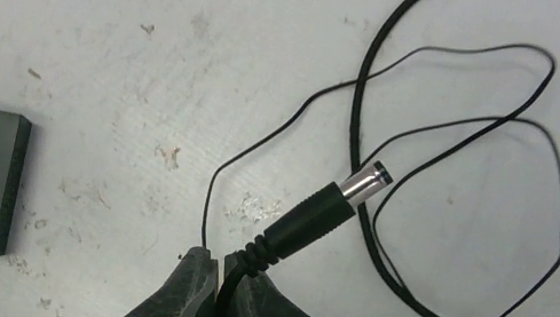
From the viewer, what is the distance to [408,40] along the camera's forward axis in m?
0.348

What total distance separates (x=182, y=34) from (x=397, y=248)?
209mm

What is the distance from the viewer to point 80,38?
1.187 ft

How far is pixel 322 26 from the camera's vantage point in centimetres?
35.3

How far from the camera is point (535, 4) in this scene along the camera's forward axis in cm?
34.8

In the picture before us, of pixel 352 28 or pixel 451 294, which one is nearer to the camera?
pixel 451 294

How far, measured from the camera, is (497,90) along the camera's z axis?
1.112 feet

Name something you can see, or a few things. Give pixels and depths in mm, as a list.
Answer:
- plug [312, 215]: 116 mm

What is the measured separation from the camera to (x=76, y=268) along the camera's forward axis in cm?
33.2

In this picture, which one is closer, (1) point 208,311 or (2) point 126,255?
(1) point 208,311

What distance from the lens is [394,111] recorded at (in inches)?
13.39

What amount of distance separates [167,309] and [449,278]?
0.870ft

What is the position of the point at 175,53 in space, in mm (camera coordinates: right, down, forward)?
(-75, -75, 356)

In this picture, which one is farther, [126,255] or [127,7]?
[127,7]

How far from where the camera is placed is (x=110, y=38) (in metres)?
0.360

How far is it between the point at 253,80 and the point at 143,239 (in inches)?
5.26

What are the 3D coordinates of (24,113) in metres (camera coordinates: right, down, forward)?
(-0.189, -0.034, 0.354)

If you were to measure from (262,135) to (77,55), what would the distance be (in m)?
0.151
